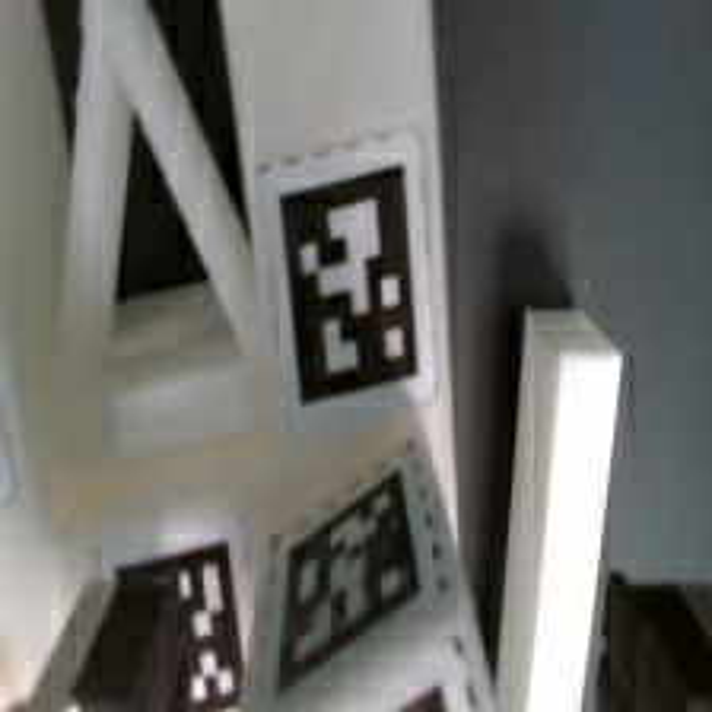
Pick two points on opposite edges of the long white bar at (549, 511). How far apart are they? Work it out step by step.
Real size ≈ 3.1 cm
Edge pixels: (514, 509), (602, 516)
Apparent size = sqrt((602 - 514)^2 + (516 - 509)^2) = 88 px
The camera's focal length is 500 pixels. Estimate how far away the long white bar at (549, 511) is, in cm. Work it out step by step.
Depth = focal length * real size / apparent size = 500 * 3.1 / 88 = 17.6 cm
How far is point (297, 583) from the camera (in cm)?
7.3
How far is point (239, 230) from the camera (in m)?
0.087
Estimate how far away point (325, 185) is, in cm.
7.6
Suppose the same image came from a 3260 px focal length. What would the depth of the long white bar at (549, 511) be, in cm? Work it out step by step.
Depth = focal length * real size / apparent size = 3260 * 3.1 / 88 = 114.8 cm
